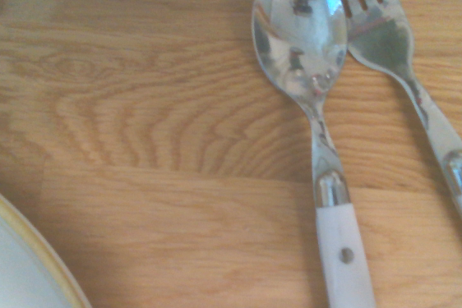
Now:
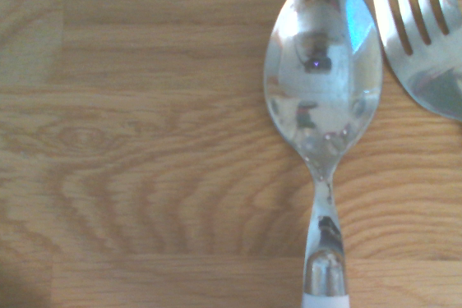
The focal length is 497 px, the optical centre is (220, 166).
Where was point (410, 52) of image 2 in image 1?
[350, 15]
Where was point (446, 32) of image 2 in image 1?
[380, 1]
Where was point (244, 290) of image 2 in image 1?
[202, 201]
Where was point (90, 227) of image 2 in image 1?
[77, 141]
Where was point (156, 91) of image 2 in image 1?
[140, 34]
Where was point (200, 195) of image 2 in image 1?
[170, 121]
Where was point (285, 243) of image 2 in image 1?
[238, 165]
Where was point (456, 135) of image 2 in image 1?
[385, 87]
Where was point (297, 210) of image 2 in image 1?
[250, 139]
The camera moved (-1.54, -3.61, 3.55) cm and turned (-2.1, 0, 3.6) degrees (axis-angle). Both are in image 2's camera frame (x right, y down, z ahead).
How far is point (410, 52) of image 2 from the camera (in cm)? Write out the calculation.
Match in image 1: (350, 15)
Lens distortion: small
Without the rotation = (350, 15) rotated by (2.1, 0, -3.6) degrees = (341, -13)
Shift in x = 341 - 410 = -69 px
Pixels from centre = 341 - 220 = 121 px
Depth = (focal length × move right - pixels from centre × move ahead) / shift = (497 × (-1.54) - 121 × 3.55) / (-69) = (-765.38 - 429.55) / (-69) = -1194.93 / (-69) = 17.3 cm
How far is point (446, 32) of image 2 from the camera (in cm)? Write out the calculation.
Match in image 1: (380, 1)
Lens distortion: small
Without the rotation = (380, 1) rotated by (2.1, 0, -3.6) degrees = (371, -29)
Shift in x = 371 - 446 = -75 px
Pixels from centre = 371 - 220 = 151 px
Depth = (focal length × move right - pixels from centre × move ahead) / shift = (497 × (-1.54) - 151 × 3.55) / (-75) = (-765.38 - 536.05) / (-75) = -1301.43 / (-75) = 17.4 cm
